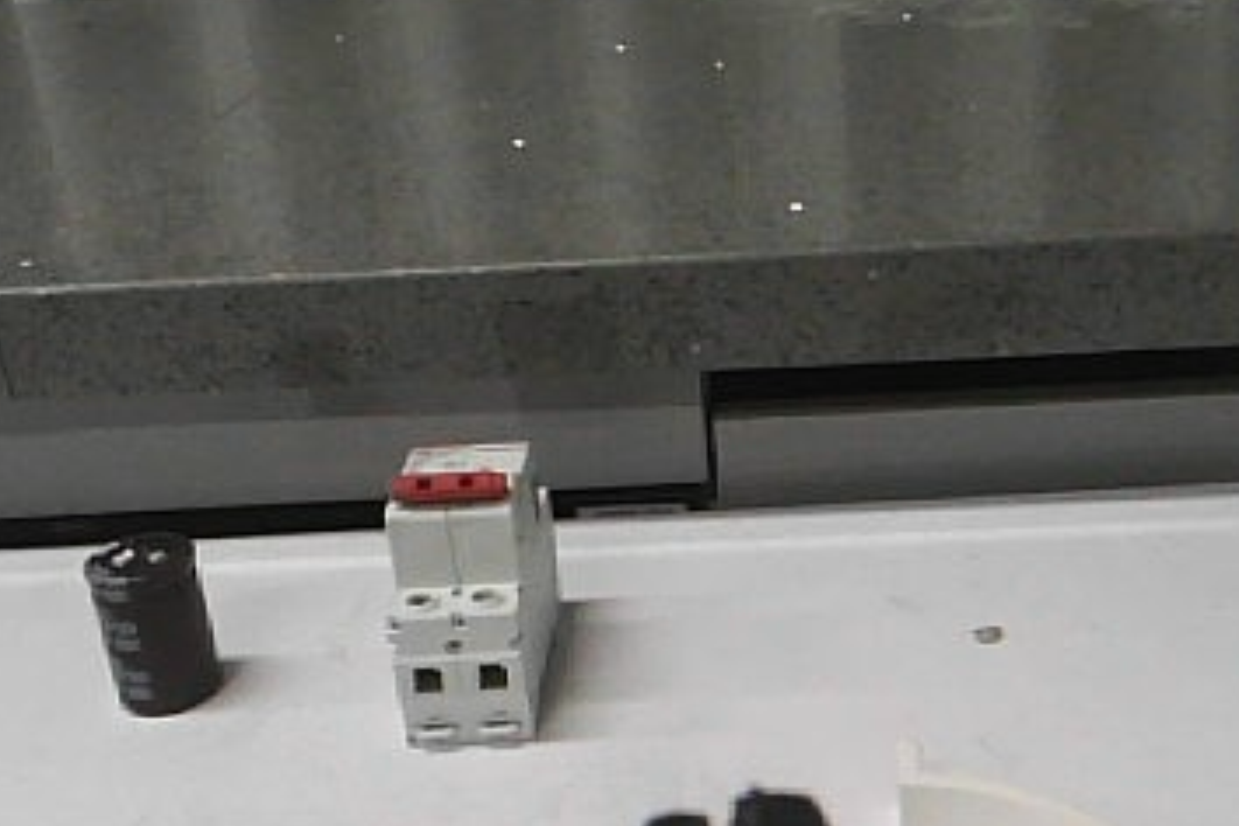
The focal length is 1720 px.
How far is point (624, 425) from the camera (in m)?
0.591
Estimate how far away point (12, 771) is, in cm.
48.3
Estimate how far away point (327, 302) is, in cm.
55.6
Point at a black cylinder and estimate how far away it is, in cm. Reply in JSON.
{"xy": [148, 596], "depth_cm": 48.9}
